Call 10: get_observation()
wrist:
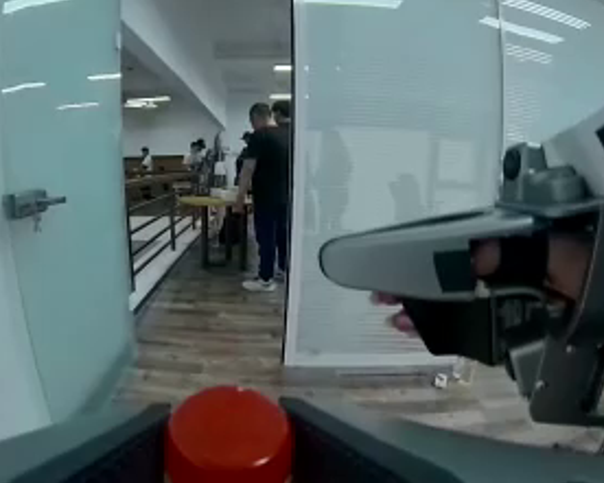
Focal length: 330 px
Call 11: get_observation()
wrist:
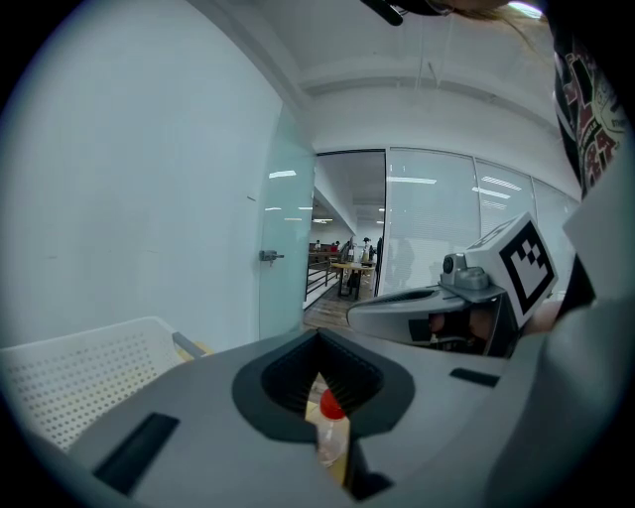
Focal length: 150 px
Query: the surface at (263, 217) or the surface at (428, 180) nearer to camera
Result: the surface at (263, 217)
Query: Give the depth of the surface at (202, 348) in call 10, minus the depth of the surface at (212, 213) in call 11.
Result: 1.15 m
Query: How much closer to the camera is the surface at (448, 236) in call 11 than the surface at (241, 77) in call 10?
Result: 2.54 m
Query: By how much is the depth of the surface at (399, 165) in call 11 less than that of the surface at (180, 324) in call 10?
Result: 0.68 m
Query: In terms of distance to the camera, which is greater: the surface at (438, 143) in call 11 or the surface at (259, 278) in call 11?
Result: the surface at (438, 143) in call 11
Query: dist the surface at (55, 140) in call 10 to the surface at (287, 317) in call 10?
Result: 1.39 m
